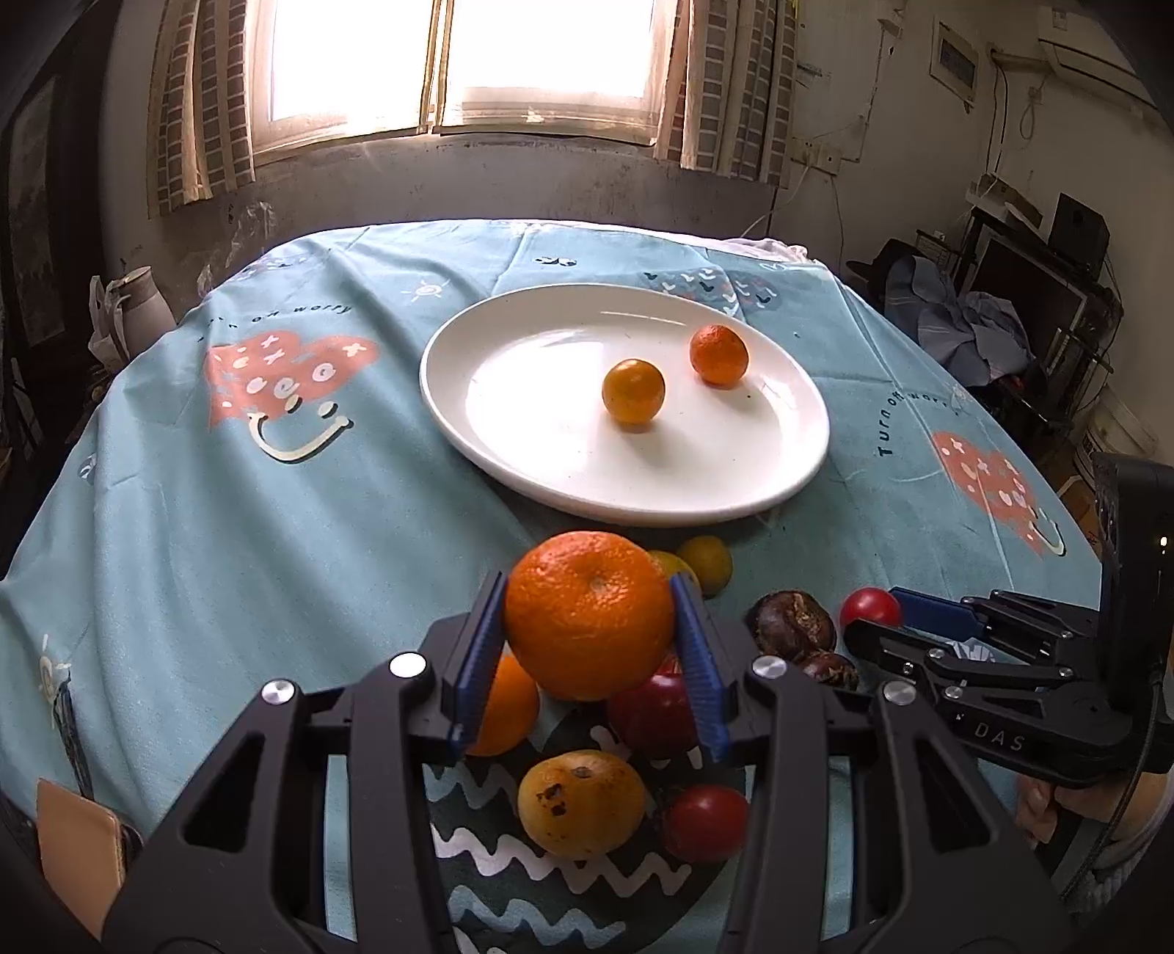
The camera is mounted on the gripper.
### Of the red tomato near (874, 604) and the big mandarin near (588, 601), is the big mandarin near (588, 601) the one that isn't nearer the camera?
no

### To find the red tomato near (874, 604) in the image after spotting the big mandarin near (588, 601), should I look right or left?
right

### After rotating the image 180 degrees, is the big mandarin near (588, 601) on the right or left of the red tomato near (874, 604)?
right

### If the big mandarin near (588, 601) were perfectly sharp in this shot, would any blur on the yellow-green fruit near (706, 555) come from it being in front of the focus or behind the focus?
behind the focus

